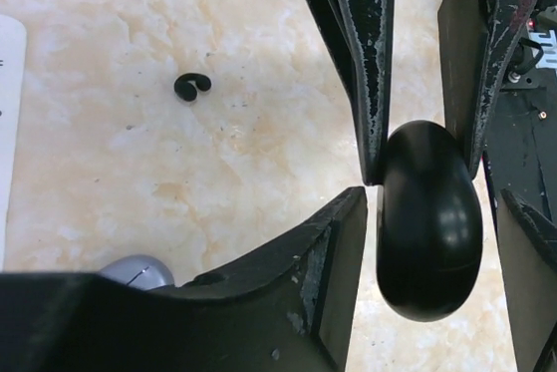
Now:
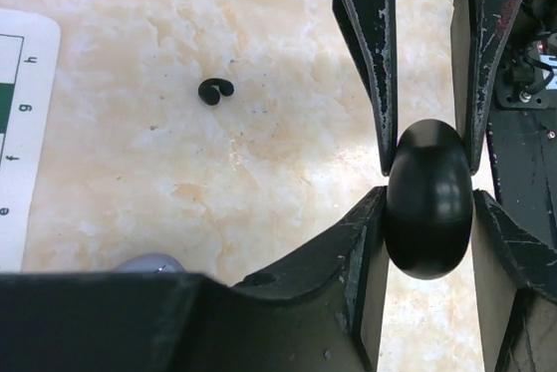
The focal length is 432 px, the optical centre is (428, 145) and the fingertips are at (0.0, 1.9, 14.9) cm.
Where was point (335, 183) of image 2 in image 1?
[320, 174]
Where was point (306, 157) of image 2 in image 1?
[289, 149]
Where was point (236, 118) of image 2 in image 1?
[215, 113]
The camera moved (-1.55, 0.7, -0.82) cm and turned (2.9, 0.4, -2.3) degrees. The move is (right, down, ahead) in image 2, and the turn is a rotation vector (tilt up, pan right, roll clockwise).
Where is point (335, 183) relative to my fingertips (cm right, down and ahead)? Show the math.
Match in image 1: (320, 174)
Lens distortion: small
With the camera's turn undone = (320, 174) rotated by (-2.9, -0.4, 2.3) degrees = (315, 192)
Parallax in x = 315 − 335 = -20 px
Pixels from centre = 315 − 428 = -113 px
Depth = (focal length × move right − pixels from centre × move ahead) ÷ parallax = (432 × (-1.55) − (-113) × (-0.82)) ÷ (-20) = (-669.6 − 92.66) ÷ (-20) = -762.26 ÷ (-20) = 38.1 cm
Right of the camera = (x − centre x) × depth ÷ focal length = (335 − 428) × 38.1 ÷ 432 = -8.2 cm
Down from the camera = (y − centre y) × depth ÷ focal length = (183 − 145) × 38.1 ÷ 432 = 3.4 cm
Offset = (right, down, depth) − fingertips = (-8.2, 3.4, 38.1) − (0.0, 1.9, 14.9) = (-8.2, 1.5, 23.2) cm
Would closing now pinch that exact spot? no
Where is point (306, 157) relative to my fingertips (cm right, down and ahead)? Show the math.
Match in image 1: (289, 149)
Lens distortion: small
With the camera's turn undone = (289, 149) rotated by (-2.9, -0.4, 2.3) degrees = (285, 165)
Parallax in x = 285 − 306 = -21 px
Pixels from centre = 285 − 428 = -143 px
Depth = (focal length × move right − pixels from centre × move ahead) ÷ parallax = (432 × (-1.55) − (-143) × (-0.82)) ÷ (-21) = (-669.6 − 117.26) ÷ (-21) = -786.86 ÷ (-21) = 37.5 cm
Right of the camera = (x − centre x) × depth ÷ focal length = (306 − 428) × 37.5 ÷ 432 = -10.6 cm
Down from the camera = (y − centre y) × depth ÷ focal length = (157 − 145) × 37.5 ÷ 432 = 1.0 cm
Offset = (right, down, depth) − fingertips = (-10.6, 1.0, 37.5) − (0.0, 1.9, 14.9) = (-10.6, -0.9, 22.6) cm
Would closing now pinch that exact spot? no
